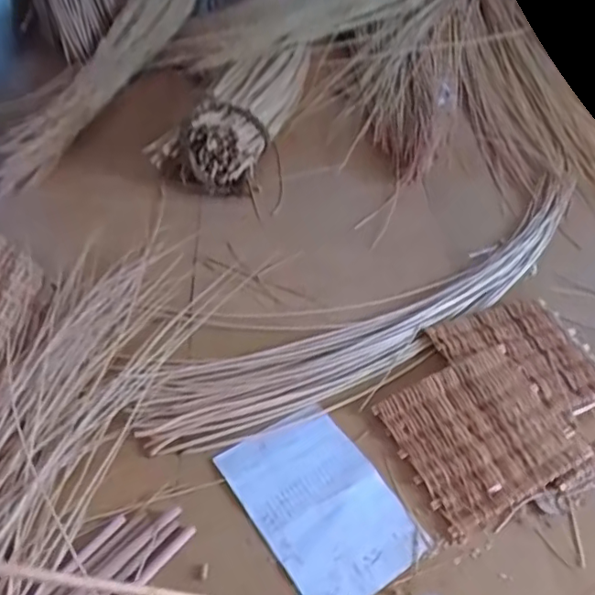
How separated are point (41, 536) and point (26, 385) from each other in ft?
0.78

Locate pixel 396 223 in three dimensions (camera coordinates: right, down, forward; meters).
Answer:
(0.238, -0.177, 1.436)

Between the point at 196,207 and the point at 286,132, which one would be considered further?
the point at 286,132

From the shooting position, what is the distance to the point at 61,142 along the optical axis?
4.915 ft

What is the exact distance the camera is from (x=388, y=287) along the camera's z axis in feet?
4.24

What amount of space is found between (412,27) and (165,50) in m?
0.89

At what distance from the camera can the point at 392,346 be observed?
3.826 feet

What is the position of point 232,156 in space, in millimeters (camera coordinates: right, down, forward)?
(-155, -334, 1413)

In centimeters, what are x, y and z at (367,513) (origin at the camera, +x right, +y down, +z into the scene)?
(11.1, 34.1, 94.6)

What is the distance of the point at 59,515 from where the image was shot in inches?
33.78

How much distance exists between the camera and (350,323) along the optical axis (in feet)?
3.97

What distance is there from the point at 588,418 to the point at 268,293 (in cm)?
66.0

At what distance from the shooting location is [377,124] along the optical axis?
5.425 feet

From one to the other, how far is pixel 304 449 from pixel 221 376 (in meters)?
0.20

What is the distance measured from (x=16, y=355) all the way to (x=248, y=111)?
80.5cm

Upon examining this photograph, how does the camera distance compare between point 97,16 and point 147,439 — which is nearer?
point 147,439

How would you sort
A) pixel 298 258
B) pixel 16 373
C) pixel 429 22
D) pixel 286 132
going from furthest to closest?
1. pixel 429 22
2. pixel 286 132
3. pixel 298 258
4. pixel 16 373

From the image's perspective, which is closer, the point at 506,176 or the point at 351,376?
the point at 351,376

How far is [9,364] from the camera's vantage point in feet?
3.16

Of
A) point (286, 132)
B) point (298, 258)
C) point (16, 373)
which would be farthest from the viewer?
point (286, 132)

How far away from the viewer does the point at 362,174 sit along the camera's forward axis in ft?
5.02

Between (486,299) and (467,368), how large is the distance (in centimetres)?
21.2

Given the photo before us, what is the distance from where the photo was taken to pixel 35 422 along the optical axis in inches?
36.29
